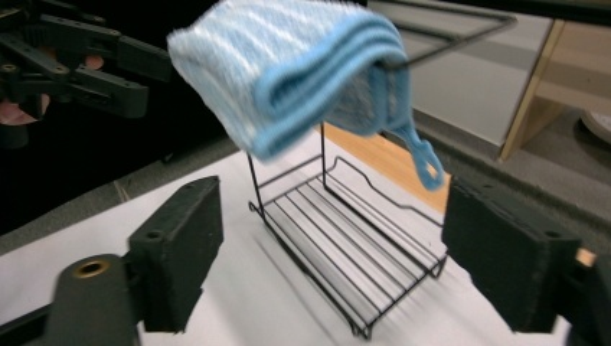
Question: depth from camera for the spot at 72,13
(in inches)
Answer: 10

Question: Camera-to-spot at 559,49 range, in inches?
Answer: 41

Question: How far back from the lens is the spot at 477,71, in inches?
Answer: 50

Question: I want to know how far the spot at 431,72 is from the camera. (in inches)
Answer: 57

Question: What is the distance between the camera and the spot at 160,153, in inches?
Answer: 57

Question: Which of the spot at 147,316 and the spot at 533,100 is at the front, depth-wise?
Answer: spot at 147,316

